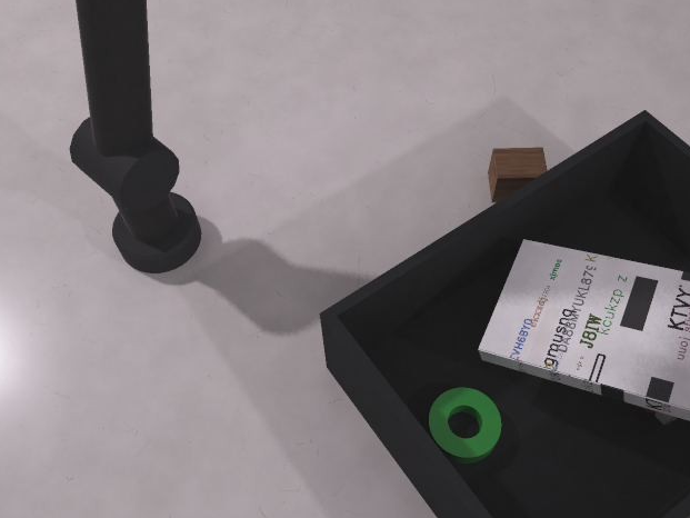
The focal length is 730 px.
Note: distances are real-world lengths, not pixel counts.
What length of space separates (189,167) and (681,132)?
595 mm

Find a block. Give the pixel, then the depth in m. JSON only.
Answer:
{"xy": [513, 169], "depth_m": 0.805}

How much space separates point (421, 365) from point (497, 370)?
2.96 inches

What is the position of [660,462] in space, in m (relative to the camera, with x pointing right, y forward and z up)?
(0.293, 0.676, -0.189)

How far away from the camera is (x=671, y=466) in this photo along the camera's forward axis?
2.213 ft

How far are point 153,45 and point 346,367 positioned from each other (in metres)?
0.567

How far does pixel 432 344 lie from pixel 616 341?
0.617 ft

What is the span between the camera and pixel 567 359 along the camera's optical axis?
63.0 centimetres

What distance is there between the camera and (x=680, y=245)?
2.587ft

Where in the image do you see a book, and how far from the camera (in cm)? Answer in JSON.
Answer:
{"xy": [607, 326], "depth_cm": 63.4}

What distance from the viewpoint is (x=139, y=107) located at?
638mm

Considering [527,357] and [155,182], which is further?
[155,182]

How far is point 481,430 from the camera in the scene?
0.678 metres

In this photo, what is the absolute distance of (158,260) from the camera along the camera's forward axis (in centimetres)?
77.7

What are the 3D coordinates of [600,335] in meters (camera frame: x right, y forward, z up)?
(0.221, 0.632, -0.066)

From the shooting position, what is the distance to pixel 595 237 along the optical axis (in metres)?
0.806

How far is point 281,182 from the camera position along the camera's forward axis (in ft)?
2.825
